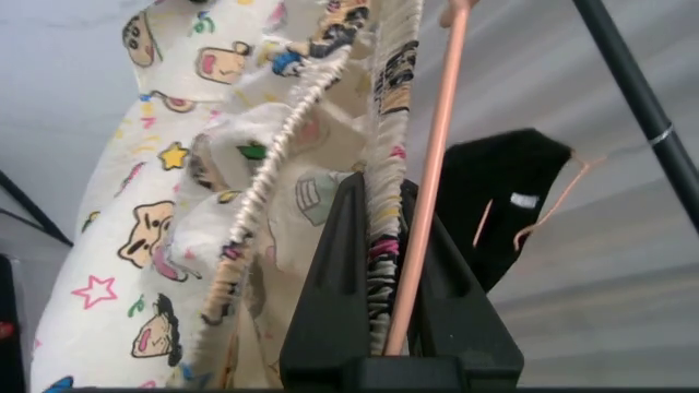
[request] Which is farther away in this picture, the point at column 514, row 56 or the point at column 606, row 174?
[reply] the point at column 514, row 56
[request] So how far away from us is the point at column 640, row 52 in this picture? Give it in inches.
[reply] 34in
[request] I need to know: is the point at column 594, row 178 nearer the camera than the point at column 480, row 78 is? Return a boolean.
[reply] true
